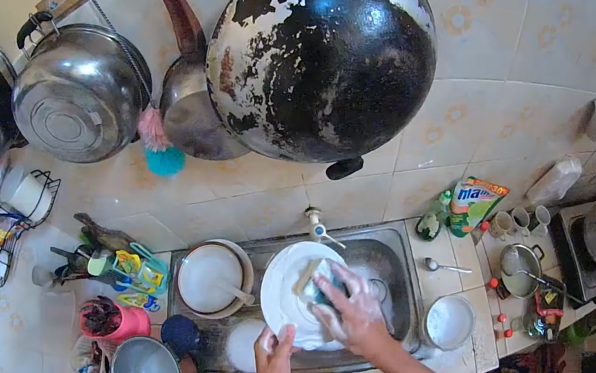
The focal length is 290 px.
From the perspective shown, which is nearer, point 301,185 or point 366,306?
point 366,306

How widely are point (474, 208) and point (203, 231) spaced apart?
775 mm

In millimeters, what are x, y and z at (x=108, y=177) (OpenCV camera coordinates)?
(-422, -30, 537)

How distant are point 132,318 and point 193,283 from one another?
244 mm

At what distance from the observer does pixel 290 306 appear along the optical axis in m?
0.451

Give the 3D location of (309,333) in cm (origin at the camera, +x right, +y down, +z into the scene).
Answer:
(2.2, 25.6, 45.2)

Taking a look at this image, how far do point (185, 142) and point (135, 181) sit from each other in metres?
0.270

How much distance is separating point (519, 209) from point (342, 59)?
38.91 inches

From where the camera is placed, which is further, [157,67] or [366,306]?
[366,306]

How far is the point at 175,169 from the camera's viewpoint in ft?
1.468

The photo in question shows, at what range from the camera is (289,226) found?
774mm

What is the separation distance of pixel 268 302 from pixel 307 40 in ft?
1.313

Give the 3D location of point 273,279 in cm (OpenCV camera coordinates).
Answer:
(-4.1, 15.9, 47.0)

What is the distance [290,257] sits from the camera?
1.620 feet

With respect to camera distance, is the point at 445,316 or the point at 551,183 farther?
the point at 551,183

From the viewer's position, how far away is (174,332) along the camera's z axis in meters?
0.612

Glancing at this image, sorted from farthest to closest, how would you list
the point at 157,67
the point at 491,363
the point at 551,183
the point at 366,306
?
the point at 551,183 → the point at 491,363 → the point at 366,306 → the point at 157,67

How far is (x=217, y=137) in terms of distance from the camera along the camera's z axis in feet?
1.208

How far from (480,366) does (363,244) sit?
529mm

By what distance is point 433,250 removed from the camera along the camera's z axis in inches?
29.49

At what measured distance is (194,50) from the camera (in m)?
0.299

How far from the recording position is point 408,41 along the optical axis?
0.245 meters

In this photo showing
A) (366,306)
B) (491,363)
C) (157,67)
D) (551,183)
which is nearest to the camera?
(157,67)
